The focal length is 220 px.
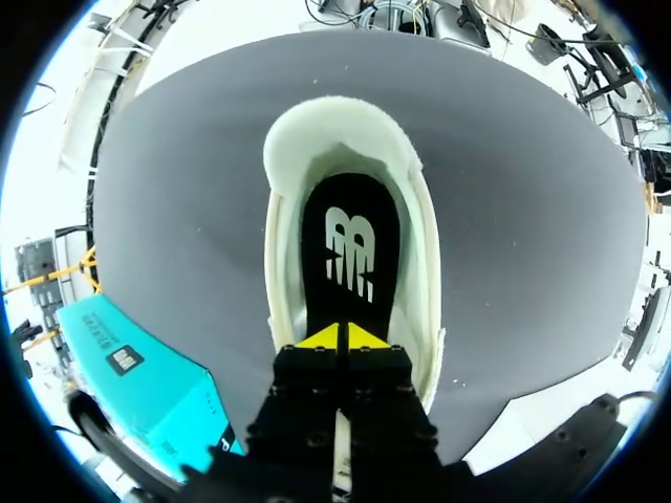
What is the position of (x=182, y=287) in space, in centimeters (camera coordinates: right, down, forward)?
(-18.3, 4.8, 20.6)

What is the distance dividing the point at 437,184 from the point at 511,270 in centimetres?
10.6

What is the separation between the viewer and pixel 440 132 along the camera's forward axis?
5.88 inches

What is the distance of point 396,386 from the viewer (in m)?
0.065

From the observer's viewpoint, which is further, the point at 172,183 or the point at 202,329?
the point at 202,329

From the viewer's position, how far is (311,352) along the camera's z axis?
0.081m

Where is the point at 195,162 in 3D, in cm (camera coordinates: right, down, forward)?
(-15.0, -8.7, 18.2)

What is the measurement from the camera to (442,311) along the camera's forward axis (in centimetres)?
17.0

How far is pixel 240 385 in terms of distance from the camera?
0.714ft

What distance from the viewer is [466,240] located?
0.159 meters

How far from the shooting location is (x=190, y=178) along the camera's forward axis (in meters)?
0.185

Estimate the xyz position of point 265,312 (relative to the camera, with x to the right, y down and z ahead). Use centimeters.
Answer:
(-7.0, 6.2, 19.2)

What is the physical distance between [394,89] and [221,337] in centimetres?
30.2

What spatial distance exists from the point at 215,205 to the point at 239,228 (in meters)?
0.037

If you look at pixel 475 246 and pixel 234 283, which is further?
pixel 234 283

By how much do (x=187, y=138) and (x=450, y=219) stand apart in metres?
0.276

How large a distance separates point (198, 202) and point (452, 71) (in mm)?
279

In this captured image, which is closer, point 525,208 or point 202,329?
point 525,208

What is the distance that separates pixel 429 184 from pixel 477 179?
0.045 meters

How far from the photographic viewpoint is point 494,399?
17.7 cm

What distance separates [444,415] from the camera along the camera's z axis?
0.188 m
